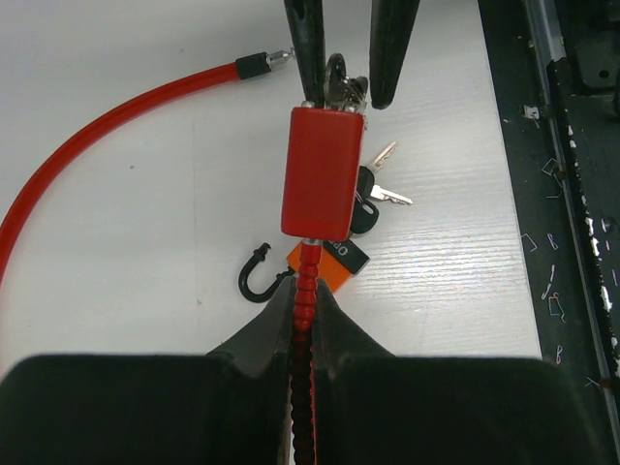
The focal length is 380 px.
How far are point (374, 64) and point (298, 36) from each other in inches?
0.76

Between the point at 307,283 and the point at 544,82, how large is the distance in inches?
11.52

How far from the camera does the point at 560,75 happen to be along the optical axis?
0.274 m

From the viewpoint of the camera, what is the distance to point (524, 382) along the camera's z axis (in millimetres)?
33

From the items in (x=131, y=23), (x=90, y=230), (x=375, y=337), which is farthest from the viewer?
(x=131, y=23)

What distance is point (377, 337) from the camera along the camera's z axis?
264 mm

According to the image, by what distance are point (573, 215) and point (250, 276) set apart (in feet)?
0.789

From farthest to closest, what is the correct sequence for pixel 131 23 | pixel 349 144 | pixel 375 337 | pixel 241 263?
pixel 131 23 → pixel 241 263 → pixel 375 337 → pixel 349 144

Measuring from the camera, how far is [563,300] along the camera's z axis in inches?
10.44

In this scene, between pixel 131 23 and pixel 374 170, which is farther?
pixel 131 23

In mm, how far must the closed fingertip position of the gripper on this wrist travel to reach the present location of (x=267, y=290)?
129

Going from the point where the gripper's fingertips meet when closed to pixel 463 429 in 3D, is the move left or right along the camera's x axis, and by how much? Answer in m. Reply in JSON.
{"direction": "right", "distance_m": 0.016}

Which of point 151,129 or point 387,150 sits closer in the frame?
point 387,150

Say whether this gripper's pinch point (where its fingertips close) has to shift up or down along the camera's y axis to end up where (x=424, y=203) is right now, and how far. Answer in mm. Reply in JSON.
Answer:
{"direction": "up", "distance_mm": 44}

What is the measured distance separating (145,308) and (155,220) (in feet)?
0.230

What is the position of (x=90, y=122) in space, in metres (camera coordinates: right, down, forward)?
(-0.194, -0.102, 0.327)

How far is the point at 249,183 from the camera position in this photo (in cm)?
29.6

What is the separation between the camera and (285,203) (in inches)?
3.59

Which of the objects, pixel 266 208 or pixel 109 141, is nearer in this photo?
pixel 266 208

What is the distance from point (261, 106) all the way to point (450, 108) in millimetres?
148

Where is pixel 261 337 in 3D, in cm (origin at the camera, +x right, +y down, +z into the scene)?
(-1.2, 2.3, 8.7)

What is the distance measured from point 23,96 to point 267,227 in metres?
0.267

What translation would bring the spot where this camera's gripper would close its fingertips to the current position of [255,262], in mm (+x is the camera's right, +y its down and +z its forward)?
(-38, -1, 130)

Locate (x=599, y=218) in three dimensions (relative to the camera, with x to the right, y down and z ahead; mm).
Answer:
(196, -13, 254)

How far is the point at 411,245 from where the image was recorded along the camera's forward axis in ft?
0.887

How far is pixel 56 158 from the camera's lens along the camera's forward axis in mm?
315

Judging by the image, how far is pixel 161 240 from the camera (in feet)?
0.980
